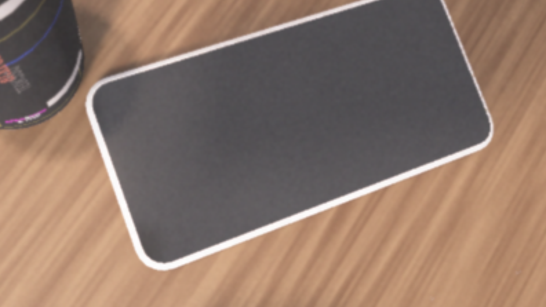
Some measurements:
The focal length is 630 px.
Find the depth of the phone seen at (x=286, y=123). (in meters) approx. 0.248 m
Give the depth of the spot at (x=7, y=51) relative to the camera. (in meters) approx. 0.152 m
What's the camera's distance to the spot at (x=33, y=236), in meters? approx. 0.229 m
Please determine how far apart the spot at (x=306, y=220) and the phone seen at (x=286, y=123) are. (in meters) approx. 0.040 m
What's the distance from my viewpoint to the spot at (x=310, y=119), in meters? approx. 0.250 m
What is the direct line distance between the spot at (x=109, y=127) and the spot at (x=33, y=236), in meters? approx. 0.048 m
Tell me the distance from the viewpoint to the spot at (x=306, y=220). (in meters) approx. 0.252 m
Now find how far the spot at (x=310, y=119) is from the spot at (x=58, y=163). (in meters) approx. 0.098 m
